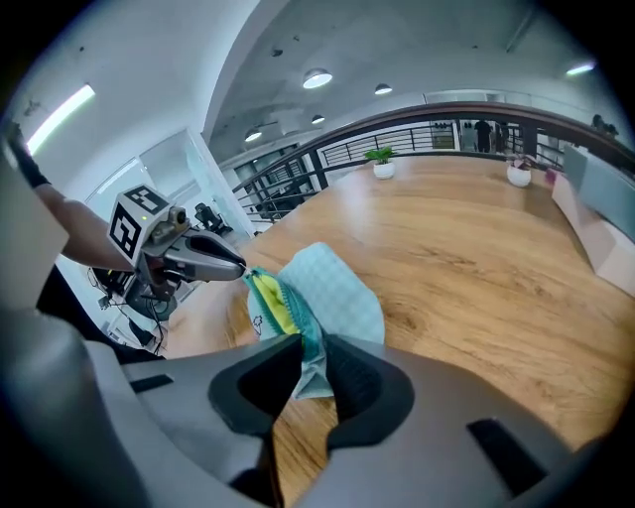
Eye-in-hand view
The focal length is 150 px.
pixel <301, 186> distance from lens (centimetres) ... 617.8
true distance pixel <260, 223> to pixel <219, 190> (centimetres) ... 102.5
pixel <447, 215> distance from pixel <259, 266> (centimetres) ... 32.9
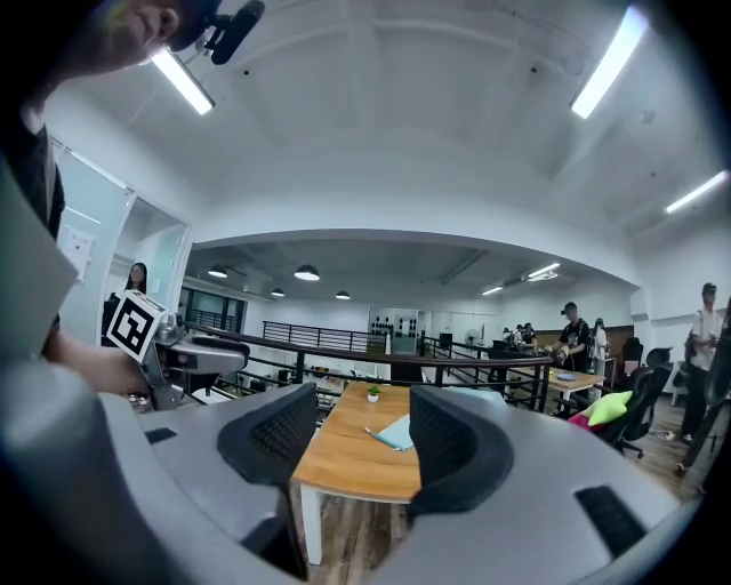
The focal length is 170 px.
pixel <352, 145> distance from lens (centimetres) ... 179.9
true distance pixel <300, 165> to pixel <244, 192> (centimetres) ... 87.5
pixel <318, 317> distance from pixel <401, 280> (centimetres) ... 358.9
